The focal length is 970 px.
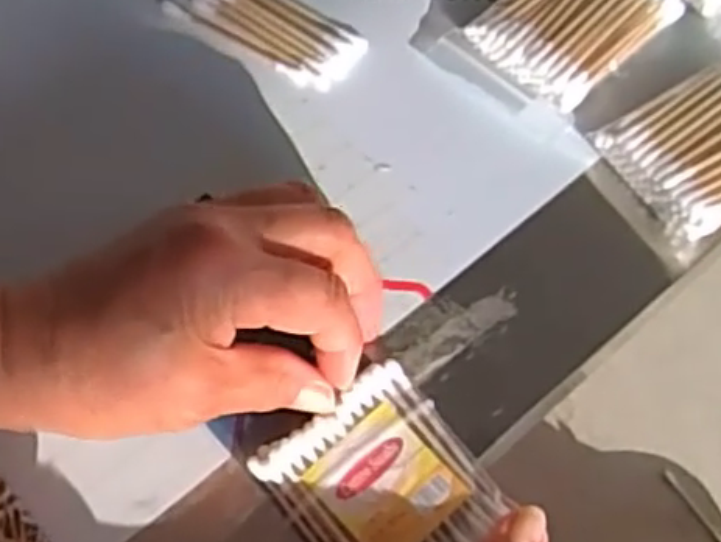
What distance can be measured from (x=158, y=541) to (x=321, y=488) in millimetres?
59

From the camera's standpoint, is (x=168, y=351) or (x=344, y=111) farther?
(x=344, y=111)

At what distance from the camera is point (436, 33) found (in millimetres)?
417

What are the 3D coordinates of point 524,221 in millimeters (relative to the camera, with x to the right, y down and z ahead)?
(64, -19, 382)

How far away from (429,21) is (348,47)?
3.9 centimetres

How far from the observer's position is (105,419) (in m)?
0.29

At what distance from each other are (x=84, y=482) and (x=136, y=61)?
184 mm

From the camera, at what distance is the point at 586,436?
2.675 feet

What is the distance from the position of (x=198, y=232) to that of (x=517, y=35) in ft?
0.59

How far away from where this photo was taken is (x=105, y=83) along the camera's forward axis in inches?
16.36

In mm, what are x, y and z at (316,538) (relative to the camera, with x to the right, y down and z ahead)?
(-15, 89, 322)

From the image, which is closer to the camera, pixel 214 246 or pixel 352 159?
pixel 214 246

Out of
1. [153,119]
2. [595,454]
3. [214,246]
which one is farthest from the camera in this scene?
[595,454]

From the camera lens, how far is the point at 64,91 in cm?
41.4

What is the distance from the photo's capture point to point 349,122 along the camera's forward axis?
39.9cm

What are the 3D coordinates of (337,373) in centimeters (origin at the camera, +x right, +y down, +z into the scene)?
(-0.8, 3.5, 33.4)

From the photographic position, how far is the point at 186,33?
1.381 feet

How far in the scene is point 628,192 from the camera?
0.39 metres

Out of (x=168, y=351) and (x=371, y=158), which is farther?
(x=371, y=158)

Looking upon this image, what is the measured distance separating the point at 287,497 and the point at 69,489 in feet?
0.25

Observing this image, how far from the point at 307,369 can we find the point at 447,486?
0.06 m

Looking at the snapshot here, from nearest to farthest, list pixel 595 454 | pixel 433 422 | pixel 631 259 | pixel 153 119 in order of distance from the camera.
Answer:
pixel 433 422, pixel 631 259, pixel 153 119, pixel 595 454

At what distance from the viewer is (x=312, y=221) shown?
12.62 inches
